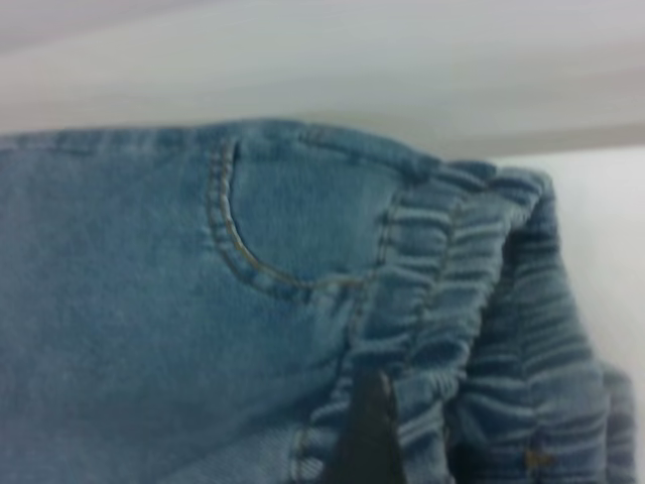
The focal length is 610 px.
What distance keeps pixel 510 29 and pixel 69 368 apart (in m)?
0.258

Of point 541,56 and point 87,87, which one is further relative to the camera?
point 87,87

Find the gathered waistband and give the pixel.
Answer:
(444, 291)

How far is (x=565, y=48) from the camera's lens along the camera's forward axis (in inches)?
10.86

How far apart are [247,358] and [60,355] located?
0.099m

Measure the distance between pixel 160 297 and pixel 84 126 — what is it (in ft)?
0.481

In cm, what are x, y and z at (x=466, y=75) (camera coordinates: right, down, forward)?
(6.9, -8.0, 28.6)

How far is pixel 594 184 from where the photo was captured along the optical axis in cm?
24.5

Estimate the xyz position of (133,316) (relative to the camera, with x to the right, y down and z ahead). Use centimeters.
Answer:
(-8.3, 3.0, 27.7)

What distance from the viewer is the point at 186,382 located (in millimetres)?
253

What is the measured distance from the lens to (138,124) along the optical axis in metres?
0.348

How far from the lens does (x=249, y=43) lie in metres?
0.330

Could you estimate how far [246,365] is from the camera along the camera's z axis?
0.244 meters

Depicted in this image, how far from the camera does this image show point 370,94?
0.300 metres

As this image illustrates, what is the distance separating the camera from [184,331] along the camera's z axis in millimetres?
263

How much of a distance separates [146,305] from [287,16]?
159mm
